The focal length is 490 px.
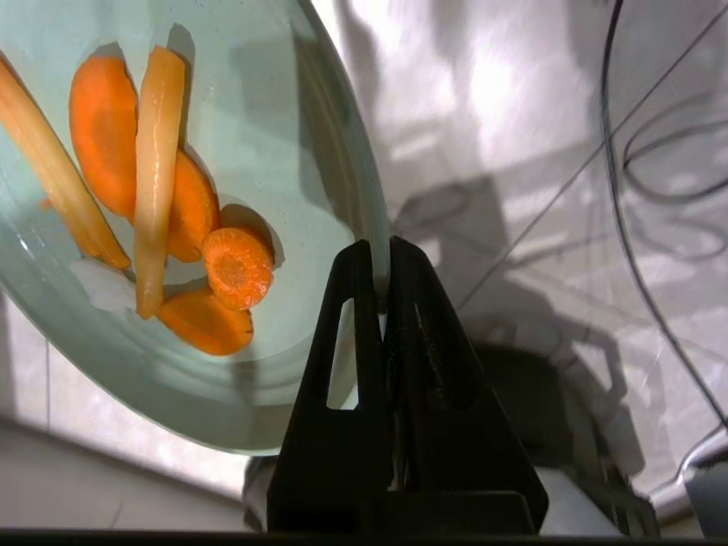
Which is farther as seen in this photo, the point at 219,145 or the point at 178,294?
the point at 178,294

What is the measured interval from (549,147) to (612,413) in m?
0.53

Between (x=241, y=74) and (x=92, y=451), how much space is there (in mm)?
1326

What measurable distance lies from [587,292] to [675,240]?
0.400 feet

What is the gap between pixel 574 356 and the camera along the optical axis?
0.77 metres

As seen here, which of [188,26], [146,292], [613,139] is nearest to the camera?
[188,26]

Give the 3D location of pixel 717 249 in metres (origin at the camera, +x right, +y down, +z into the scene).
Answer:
(0.431, -0.028, 0.614)

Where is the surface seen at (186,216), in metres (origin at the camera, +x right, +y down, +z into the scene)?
(-0.055, -0.017, 0.149)

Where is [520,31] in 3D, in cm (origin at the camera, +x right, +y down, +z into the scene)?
(15.3, -23.7, 48.5)

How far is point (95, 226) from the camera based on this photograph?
6.73 inches

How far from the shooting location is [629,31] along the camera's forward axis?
47.4 cm

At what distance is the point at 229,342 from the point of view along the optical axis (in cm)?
17.0

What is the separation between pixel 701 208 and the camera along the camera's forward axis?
58.0 centimetres

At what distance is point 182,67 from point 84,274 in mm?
100

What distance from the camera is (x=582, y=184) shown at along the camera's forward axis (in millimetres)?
579

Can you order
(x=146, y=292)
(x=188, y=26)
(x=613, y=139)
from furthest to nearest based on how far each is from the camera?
1. (x=613, y=139)
2. (x=146, y=292)
3. (x=188, y=26)

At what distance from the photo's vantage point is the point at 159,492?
3.893ft

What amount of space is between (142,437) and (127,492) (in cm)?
17.7

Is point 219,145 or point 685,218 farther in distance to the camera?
point 685,218

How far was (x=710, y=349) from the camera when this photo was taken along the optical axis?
28.47 inches

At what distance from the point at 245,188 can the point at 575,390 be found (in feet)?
2.65

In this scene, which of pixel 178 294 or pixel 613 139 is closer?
pixel 178 294

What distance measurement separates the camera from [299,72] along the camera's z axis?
4.71 inches
